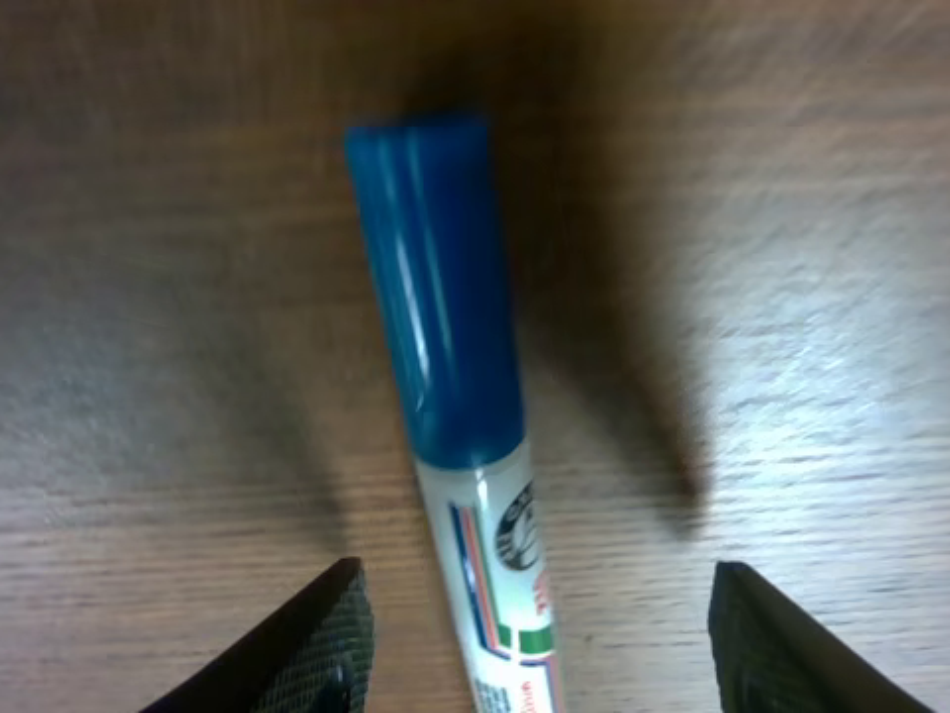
the blue cap near (x=420, y=169) lateral displacement - left by 1.2 cm
Fingers up or down in cam image for the blue cap near (x=420, y=169) - up
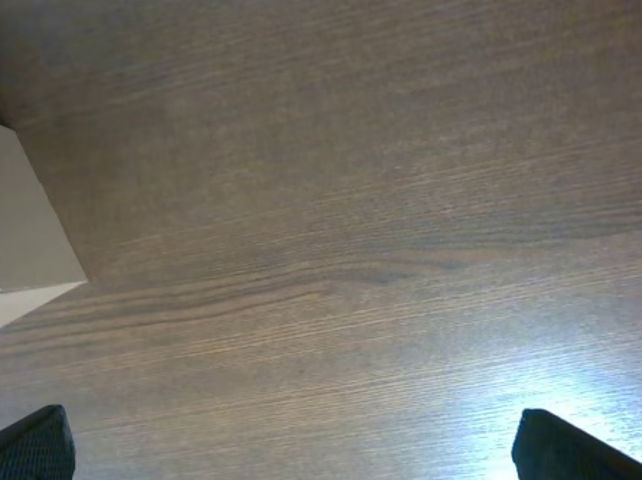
the box near (x=31, y=268) lateral displacement - left by 17.9 cm
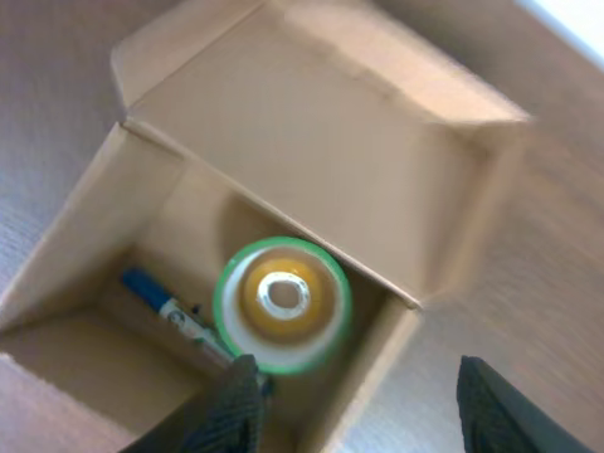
the blue cap near (x=136, y=278) lateral displacement - left by 17.0 cm
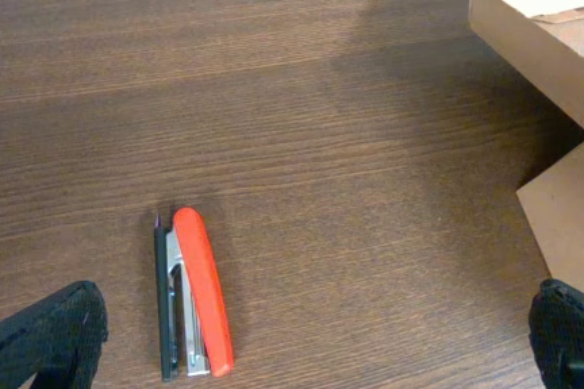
the stapler near (x=187, y=273) lateral displacement - left by 8.4 cm
